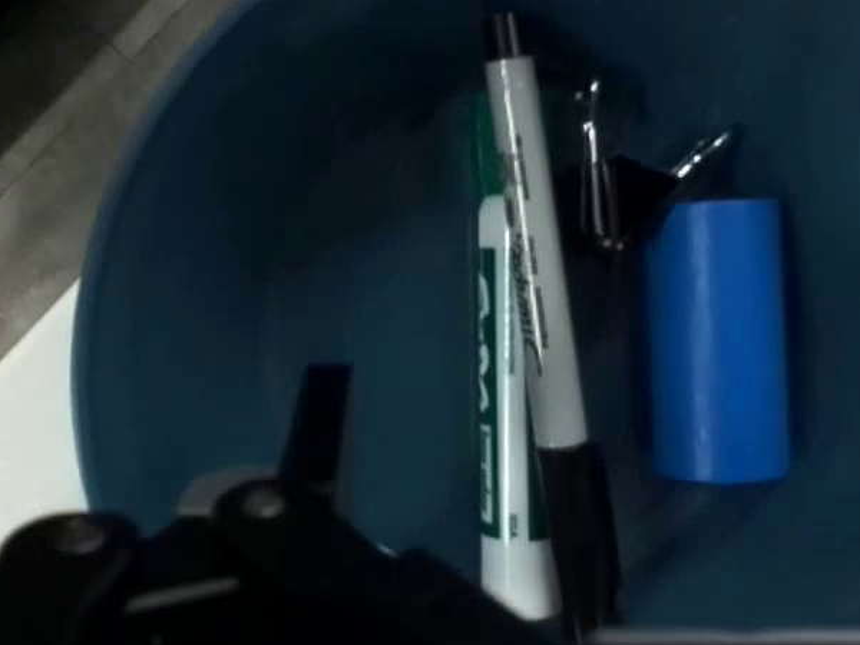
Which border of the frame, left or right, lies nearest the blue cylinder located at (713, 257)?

right

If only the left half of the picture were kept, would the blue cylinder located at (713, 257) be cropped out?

yes

